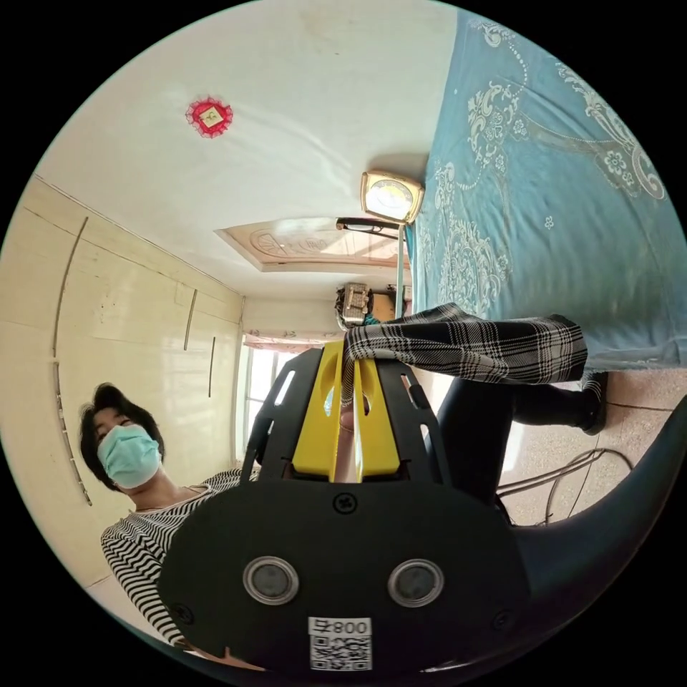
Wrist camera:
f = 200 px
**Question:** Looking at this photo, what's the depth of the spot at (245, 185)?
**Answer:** ~48.1 in

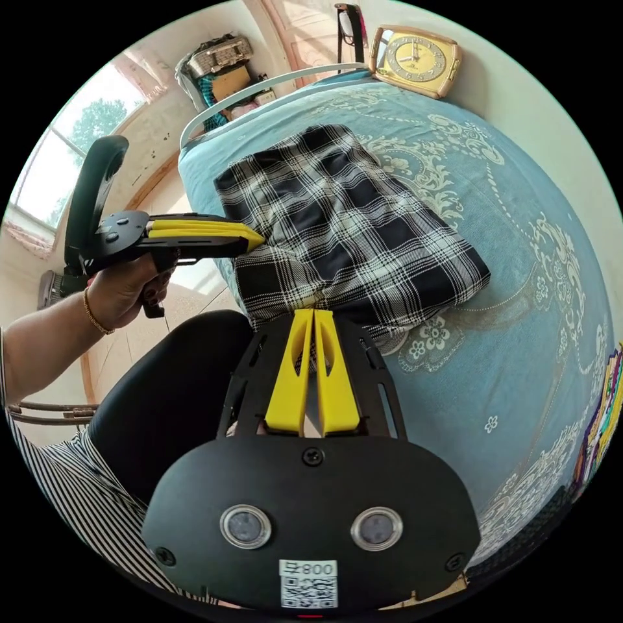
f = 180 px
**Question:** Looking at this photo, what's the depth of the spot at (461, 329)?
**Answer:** ~8.2 in

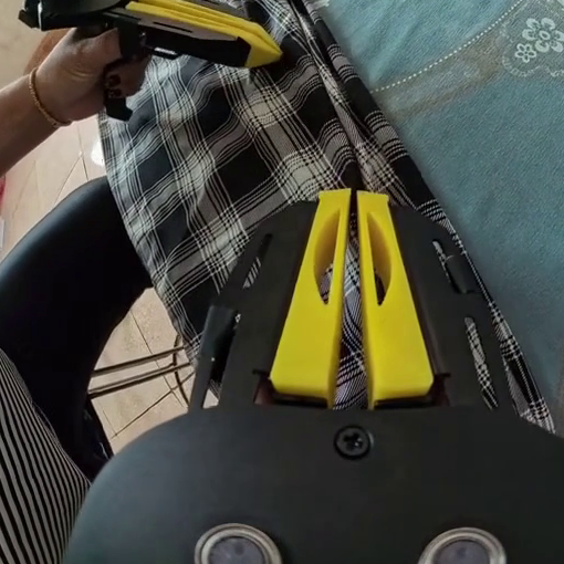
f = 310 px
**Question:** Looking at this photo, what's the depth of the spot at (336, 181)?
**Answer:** ~9.5 in

